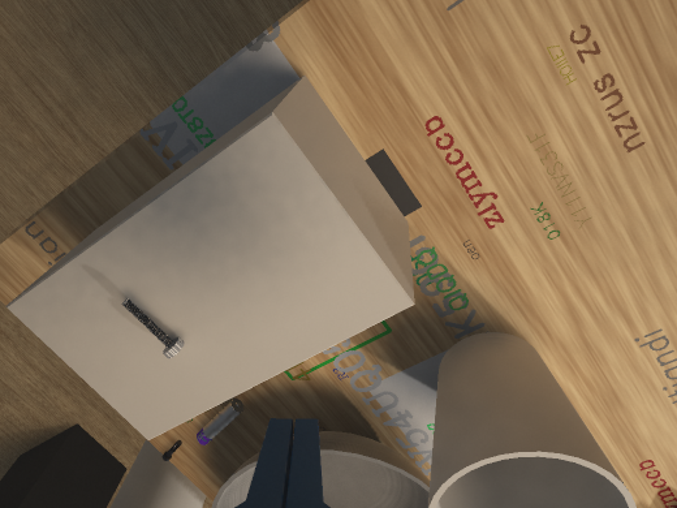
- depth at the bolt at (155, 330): 23cm
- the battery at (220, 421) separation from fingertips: 23cm
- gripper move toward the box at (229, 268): 3cm to the left, 2cm up, 8cm forward
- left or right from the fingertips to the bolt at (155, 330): left
